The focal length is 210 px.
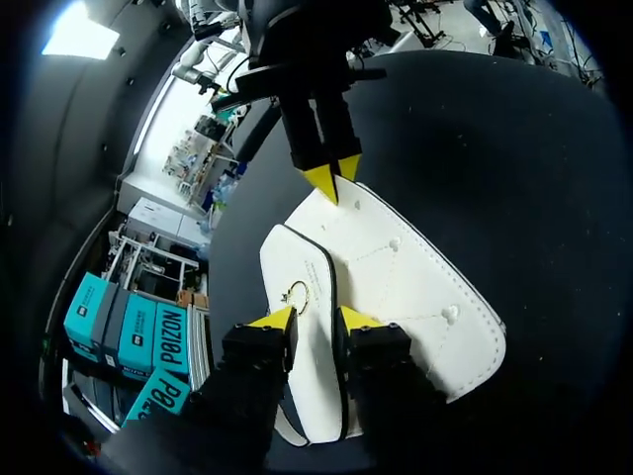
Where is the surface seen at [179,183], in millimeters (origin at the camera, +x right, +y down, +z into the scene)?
(-3310, -1275, 4186)

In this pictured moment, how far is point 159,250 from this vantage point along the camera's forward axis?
3039 mm

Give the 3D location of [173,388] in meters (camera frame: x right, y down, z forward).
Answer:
(-0.506, 0.540, 0.460)

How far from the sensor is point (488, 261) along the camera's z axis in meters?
0.101

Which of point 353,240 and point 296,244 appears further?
point 296,244

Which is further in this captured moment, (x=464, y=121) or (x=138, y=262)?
(x=138, y=262)

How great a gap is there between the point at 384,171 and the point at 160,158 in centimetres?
536.1

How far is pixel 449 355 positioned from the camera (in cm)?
6.5

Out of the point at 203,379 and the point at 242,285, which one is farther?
the point at 203,379

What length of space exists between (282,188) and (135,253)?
3.780 m

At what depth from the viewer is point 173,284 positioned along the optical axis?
9.499ft

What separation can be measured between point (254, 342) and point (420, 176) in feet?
0.573

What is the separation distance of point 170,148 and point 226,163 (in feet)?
4.886

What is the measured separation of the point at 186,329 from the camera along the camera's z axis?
75.2cm

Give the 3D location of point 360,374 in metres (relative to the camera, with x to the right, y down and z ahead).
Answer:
(0.016, 0.050, 0.062)

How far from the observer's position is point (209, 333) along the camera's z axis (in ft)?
2.772

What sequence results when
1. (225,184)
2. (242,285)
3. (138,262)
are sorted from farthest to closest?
(225,184) → (138,262) → (242,285)

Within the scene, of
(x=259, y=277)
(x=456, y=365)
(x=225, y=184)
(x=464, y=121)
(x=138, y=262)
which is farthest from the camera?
(x=225, y=184)

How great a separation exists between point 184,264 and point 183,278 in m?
0.256

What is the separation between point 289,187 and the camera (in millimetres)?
344

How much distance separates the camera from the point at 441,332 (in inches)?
2.88

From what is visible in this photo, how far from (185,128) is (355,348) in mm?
5148

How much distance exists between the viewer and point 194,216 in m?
4.260
